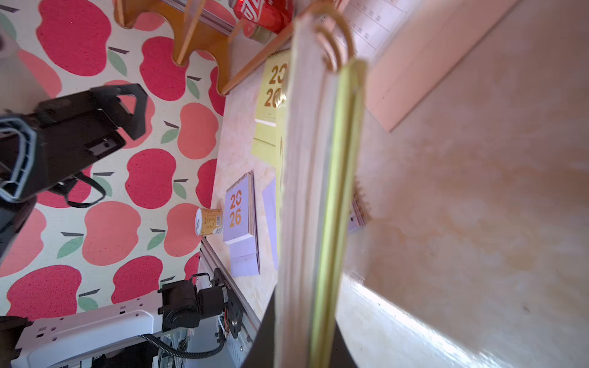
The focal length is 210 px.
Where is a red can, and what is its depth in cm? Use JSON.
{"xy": [268, 13], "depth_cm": 38.1}
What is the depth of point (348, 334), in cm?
24.5
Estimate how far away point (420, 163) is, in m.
0.203
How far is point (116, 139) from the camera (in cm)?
23.7
